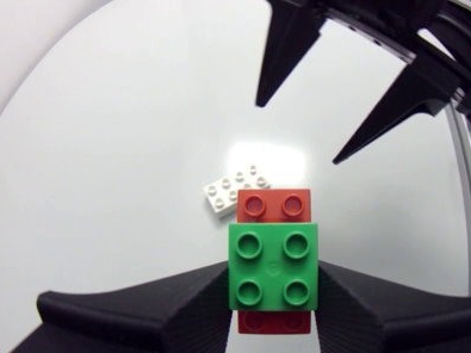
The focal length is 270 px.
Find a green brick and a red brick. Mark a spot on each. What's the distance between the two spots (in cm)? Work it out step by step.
Green brick: pixel (273, 265), depth ≈ 9.6 cm
Red brick: pixel (274, 206), depth ≈ 11.8 cm
Offset in the image plane ≈ 2.0 cm
Depth offset = 11.8 - 9.6 = 2.2 cm
Distance = √(offset in the image plane² + depth offset²) = √(2.0² + 2.2²) = 3.0 cm
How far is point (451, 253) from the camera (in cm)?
27.3
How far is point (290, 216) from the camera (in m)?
0.115
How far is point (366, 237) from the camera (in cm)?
27.8
